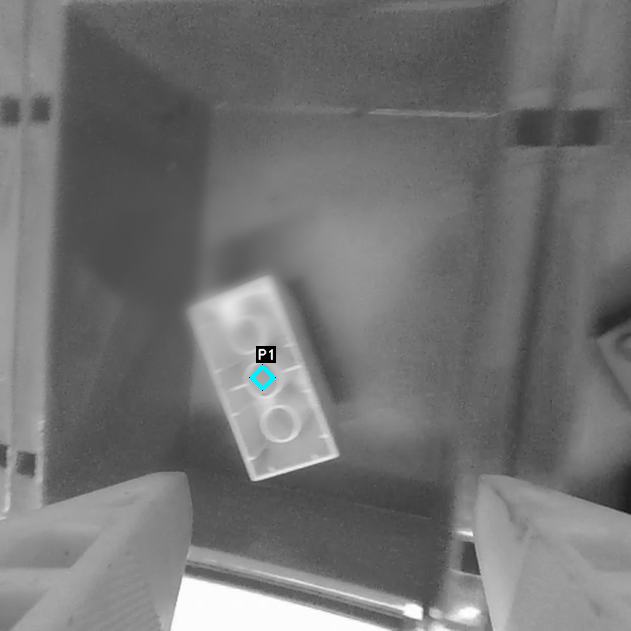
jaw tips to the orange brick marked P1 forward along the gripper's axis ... 8 cm
